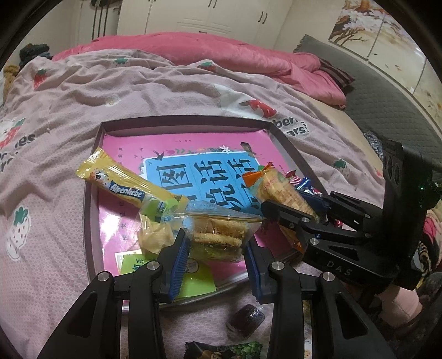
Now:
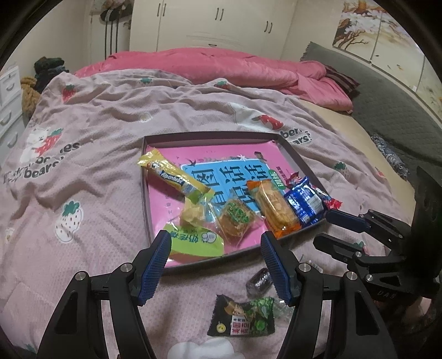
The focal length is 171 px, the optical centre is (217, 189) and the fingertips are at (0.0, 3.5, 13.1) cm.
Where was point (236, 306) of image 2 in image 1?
[213, 356]
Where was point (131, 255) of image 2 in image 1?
[76, 285]
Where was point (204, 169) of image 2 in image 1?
[174, 164]
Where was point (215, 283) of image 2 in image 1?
[184, 325]
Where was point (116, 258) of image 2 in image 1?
[60, 288]
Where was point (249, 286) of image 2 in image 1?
[230, 329]
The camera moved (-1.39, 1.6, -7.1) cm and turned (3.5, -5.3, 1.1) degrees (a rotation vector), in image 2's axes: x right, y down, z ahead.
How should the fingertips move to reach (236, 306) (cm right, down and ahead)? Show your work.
In image 1: (213, 356)
Lens distortion: too large to triangulate
Estimated depth: about 14.9 cm
Right of the camera: about 2.0 cm
Down from the camera: about 12.5 cm
Offset = (right, down, depth) - fingertips = (2.0, 12.5, 14.9) - (0.0, 3.5, 13.1) = (2.0, 9.0, 1.8) cm
Between the fingers? no
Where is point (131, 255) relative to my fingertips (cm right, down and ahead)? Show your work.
In image 1: (76, 285)
Lens distortion: too large to triangulate
Estimated depth: about 17.1 cm
Right of the camera: about -10.0 cm
Down from the camera: about 7.7 cm
Offset = (right, down, depth) - fingertips = (-10.0, 7.7, 17.1) - (0.0, 3.5, 13.1) = (-10.0, 4.2, 4.0) cm
Between the fingers? no
